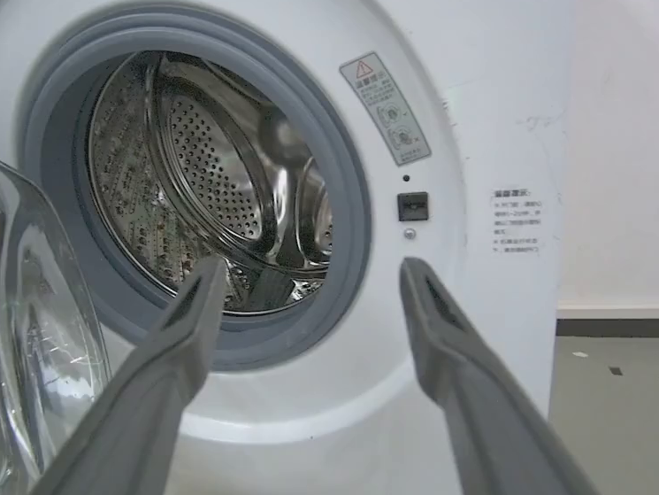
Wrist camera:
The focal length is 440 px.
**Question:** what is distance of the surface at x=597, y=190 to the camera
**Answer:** about 74.6 cm

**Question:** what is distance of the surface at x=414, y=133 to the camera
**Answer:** about 30.5 cm

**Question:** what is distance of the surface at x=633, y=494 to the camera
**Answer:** about 59.2 cm

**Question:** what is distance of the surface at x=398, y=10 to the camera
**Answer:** about 26.2 cm

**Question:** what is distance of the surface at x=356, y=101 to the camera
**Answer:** about 30.5 cm

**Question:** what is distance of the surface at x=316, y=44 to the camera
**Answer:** about 29.5 cm

